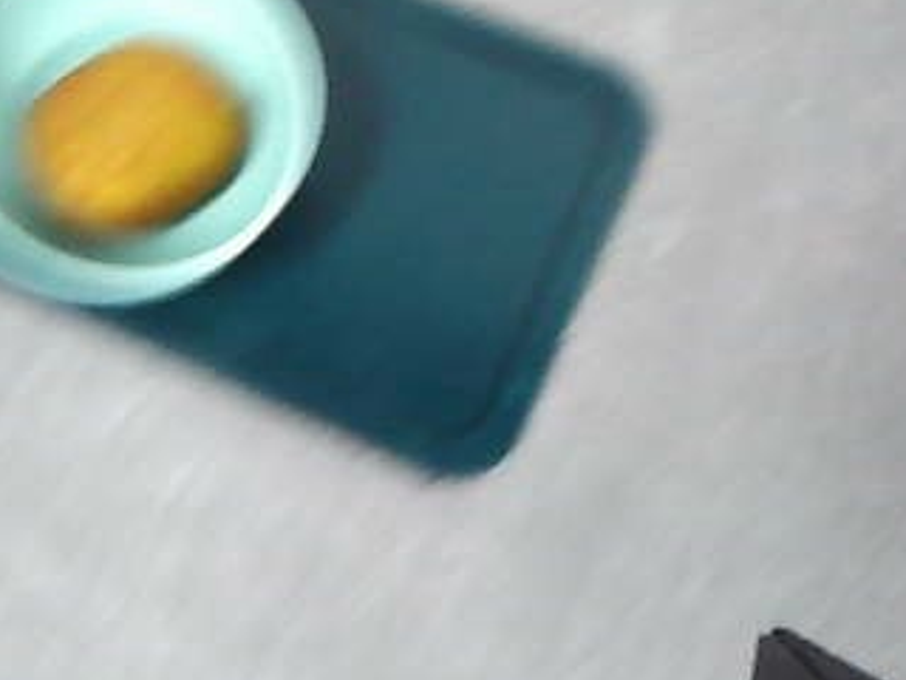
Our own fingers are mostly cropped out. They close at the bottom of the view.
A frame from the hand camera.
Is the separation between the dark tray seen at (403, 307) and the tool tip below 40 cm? yes
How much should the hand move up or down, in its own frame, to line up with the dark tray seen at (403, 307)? down 6.7 cm
